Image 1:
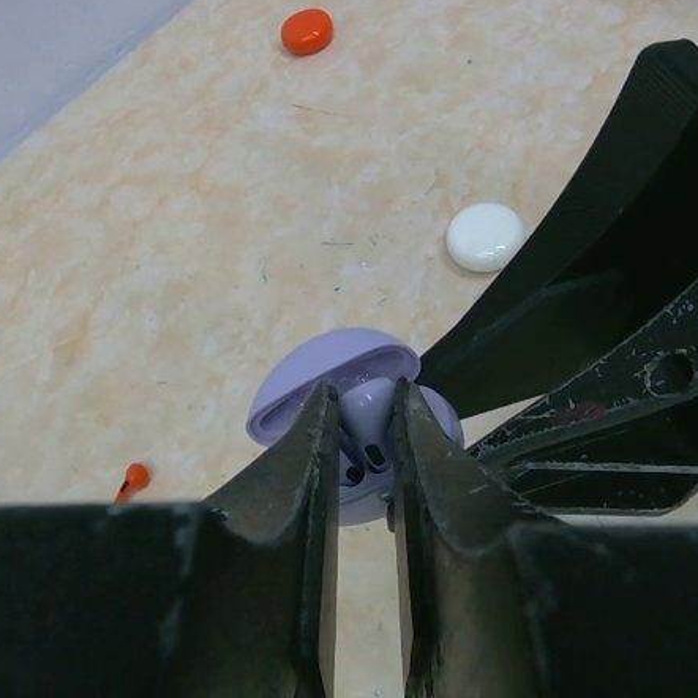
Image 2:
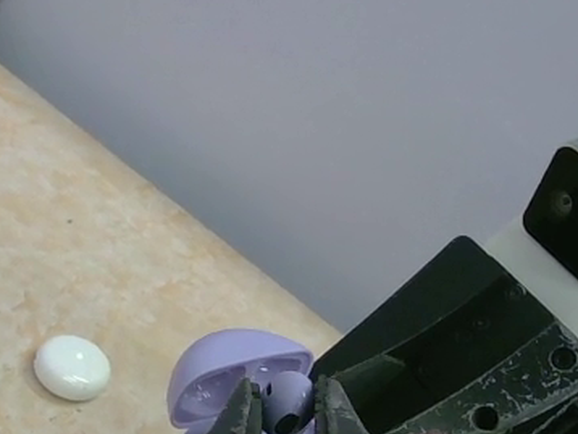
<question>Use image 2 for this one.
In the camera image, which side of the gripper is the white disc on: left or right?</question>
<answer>Left.</answer>
